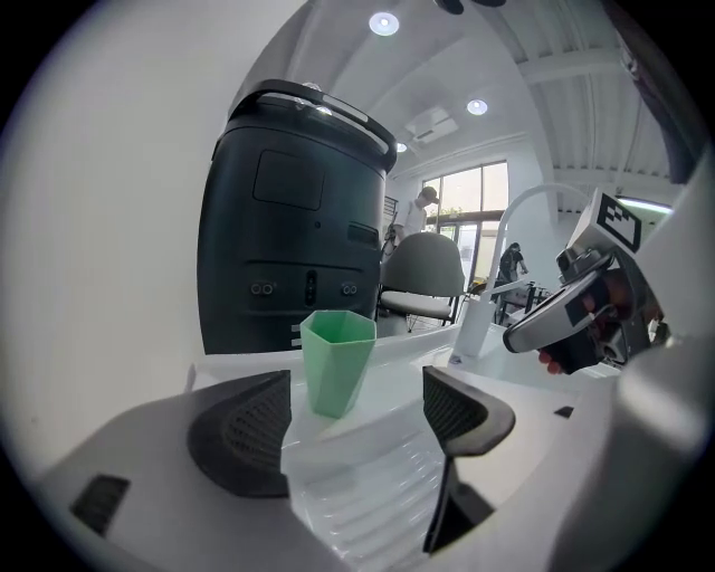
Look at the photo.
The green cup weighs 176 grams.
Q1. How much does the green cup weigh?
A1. The green cup weighs 176 grams.

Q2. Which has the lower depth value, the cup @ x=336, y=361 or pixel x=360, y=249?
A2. the cup @ x=336, y=361

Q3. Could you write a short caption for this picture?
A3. A fisheye view of open gripper jaws near a green cup on a glossy white surface, with people in the bright room behind.

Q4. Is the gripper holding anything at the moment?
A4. Nothing; its jaws are open

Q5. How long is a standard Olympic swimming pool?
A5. 50 metres

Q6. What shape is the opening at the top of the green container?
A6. Its opening is a polygon with straight sides and angled corners, roughly a hexagon.

